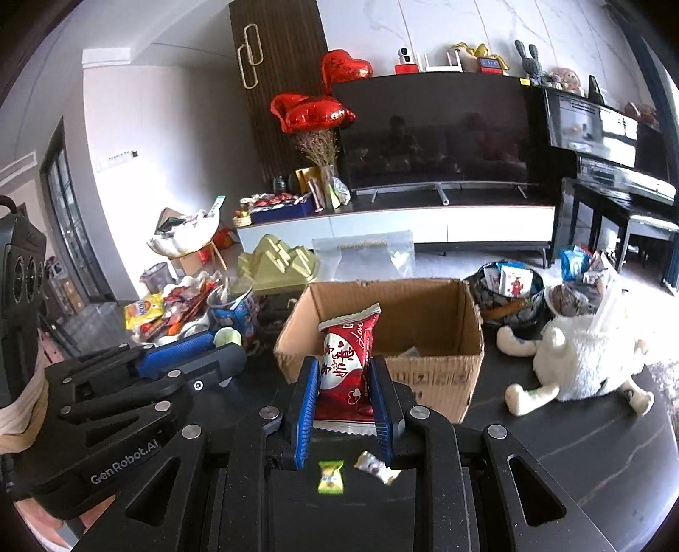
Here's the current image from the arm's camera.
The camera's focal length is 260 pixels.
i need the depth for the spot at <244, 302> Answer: Looks like 0.449 meters.
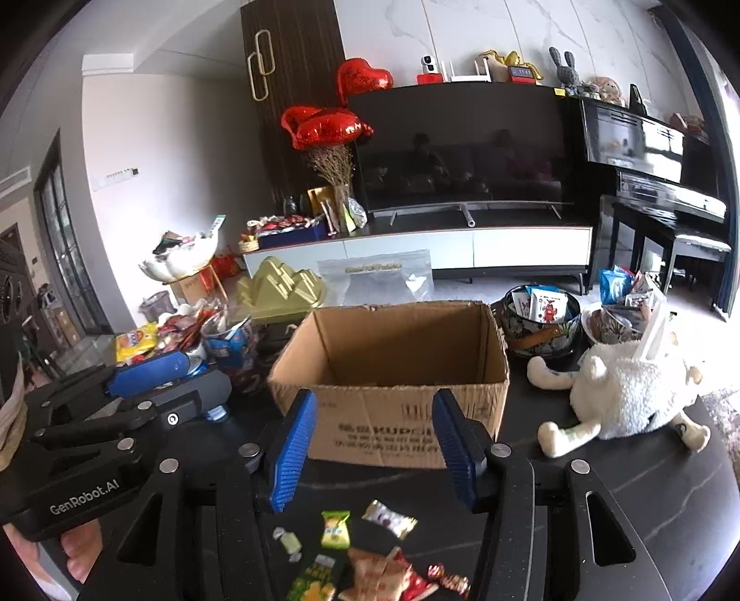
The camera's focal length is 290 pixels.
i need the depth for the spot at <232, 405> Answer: Looks like 0.454 meters.
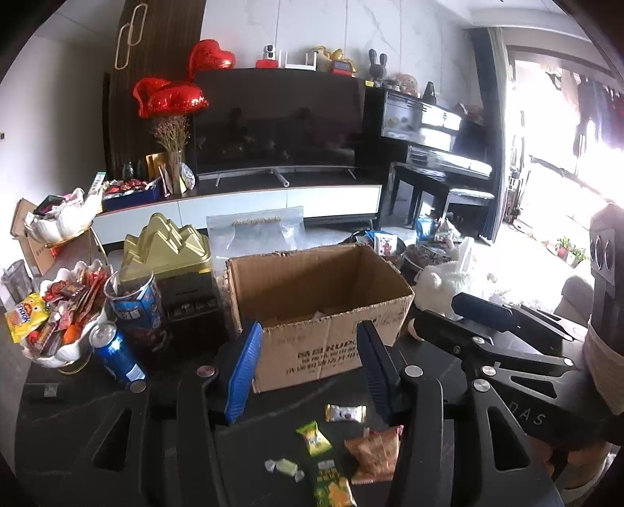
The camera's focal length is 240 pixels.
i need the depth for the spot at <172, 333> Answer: Looks like 0.378 meters.
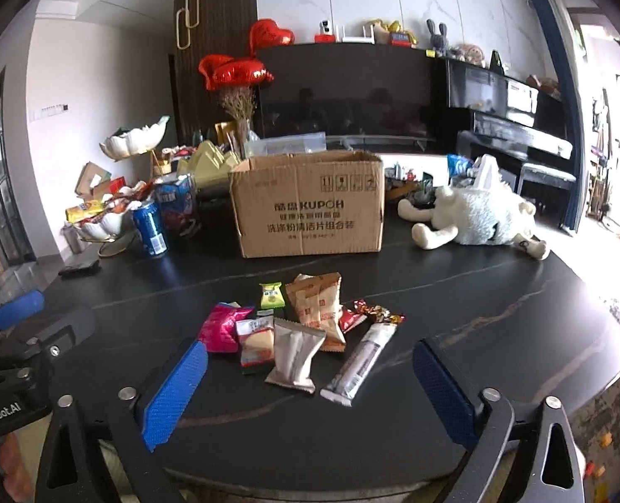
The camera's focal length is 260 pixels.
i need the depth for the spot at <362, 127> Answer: Looks like 1.612 meters.
